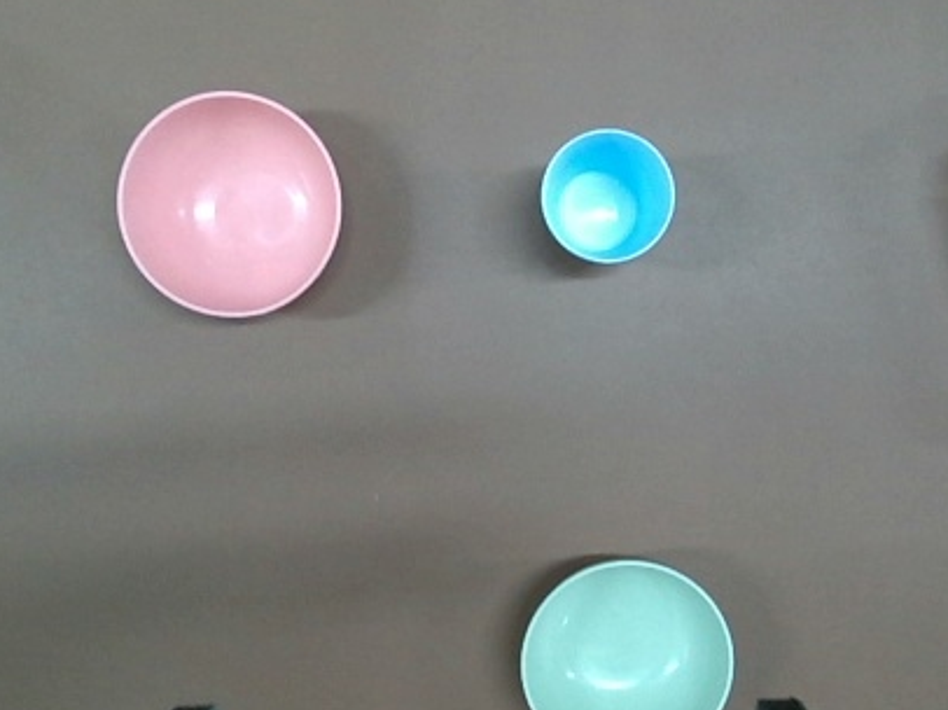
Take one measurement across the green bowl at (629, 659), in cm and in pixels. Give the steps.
Real size ≈ 13.8 cm
Edges: (521, 663), (734, 663)
Size in pixels = 734 − 521 = 213 px
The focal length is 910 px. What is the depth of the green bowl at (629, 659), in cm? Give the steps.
Depth = focal length × real size ÷ size in pixels = 910 × 13.8 ÷ 213 = 59.0 cm
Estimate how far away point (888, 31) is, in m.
0.592
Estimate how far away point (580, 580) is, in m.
0.604
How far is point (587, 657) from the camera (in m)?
0.615
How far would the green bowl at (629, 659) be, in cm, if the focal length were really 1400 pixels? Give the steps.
Depth = focal length × real size ÷ size in pixels = 1400 × 13.8 ÷ 213 = 90.7 cm
